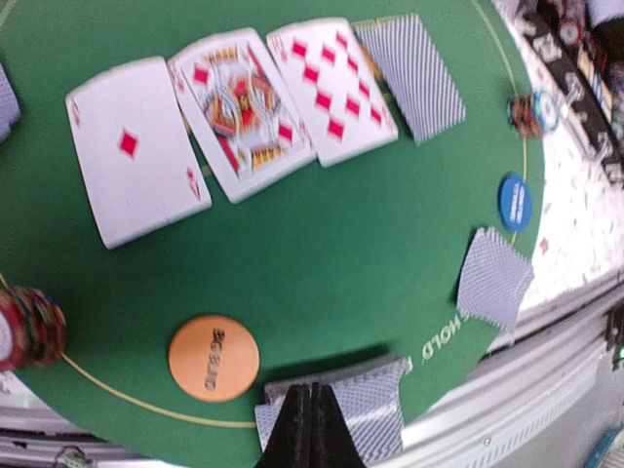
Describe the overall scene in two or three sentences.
A green, rounded card table is set up for what looks like poker, with three face-up diamond cards near the top and several face-down cards around them. An orange disc marked as the big blind, a blue disc and stacked chip-like pieces also sit on the surface. Dark gripper fingers reach in from the bottom edge, over some face-down cards.
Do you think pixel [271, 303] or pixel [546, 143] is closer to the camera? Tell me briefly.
Pixel [271, 303].
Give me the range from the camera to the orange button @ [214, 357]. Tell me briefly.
16.0 cm, roughly.
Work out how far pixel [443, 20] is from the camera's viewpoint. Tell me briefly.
21.9 cm or so.
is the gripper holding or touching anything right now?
Not clearly; its fingers are over the face-down cards
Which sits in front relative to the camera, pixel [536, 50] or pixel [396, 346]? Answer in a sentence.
Pixel [396, 346] sits closer.
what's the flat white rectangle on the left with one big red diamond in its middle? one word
Card
